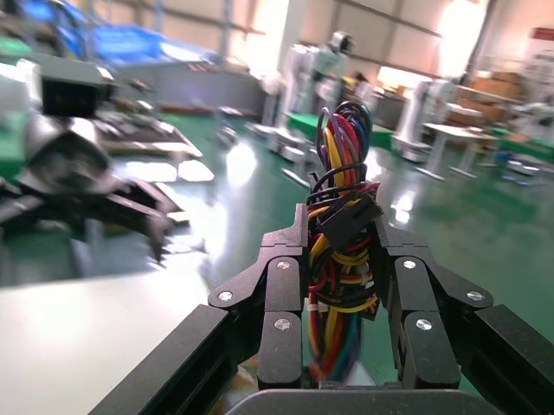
Which would the camera see as farther away: the point at <128, 34> or the point at <189, 28>?
Answer: the point at <189, 28>
Which would the camera see as farther away: the point at <242, 255> or the point at <324, 81>?
Answer: the point at <324, 81>
Which would the camera see as farther away: the point at <361, 24> or the point at <21, 386>?
Answer: the point at <361, 24>
How much is the distance from the point at <425, 122> to the point at <361, 24>?
Answer: approximately 1.82 meters
From this vantage point, how far off is the point at <425, 122>?
Answer: approximately 4.81 meters
From the point at <189, 28>, how far is the point at <324, 81>?
Answer: approximately 1.90 meters
Tell me how far it is between the point at <21, 386> and the point at <242, 255>.
Answer: approximately 1.79 meters
